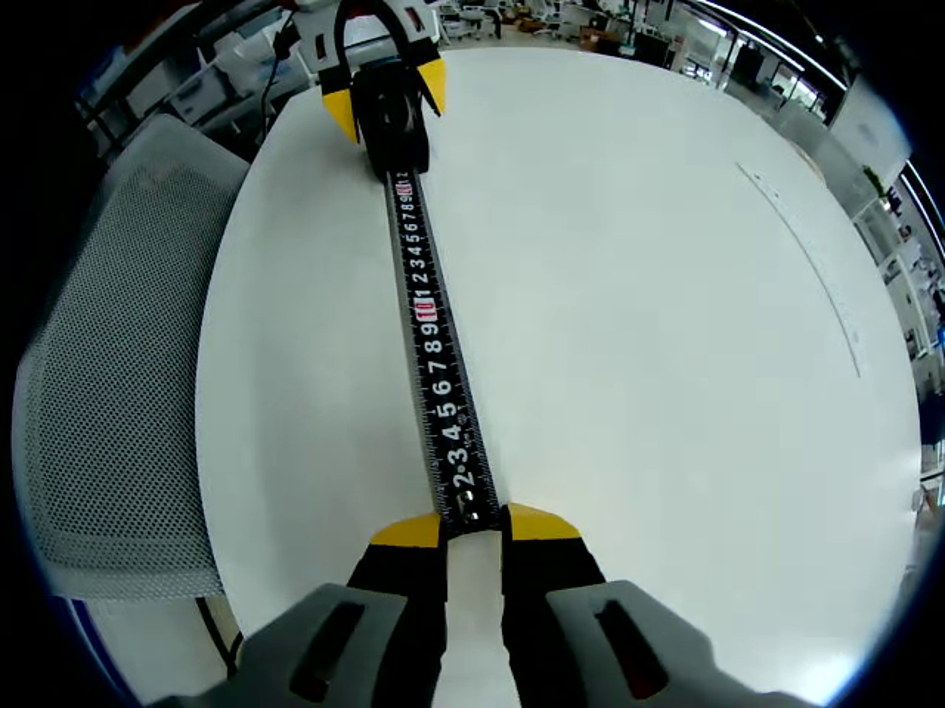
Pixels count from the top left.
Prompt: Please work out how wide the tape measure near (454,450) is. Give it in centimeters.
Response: Around 2.2 cm across.

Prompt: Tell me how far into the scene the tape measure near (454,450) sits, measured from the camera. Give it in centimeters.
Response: About 12.1 cm.

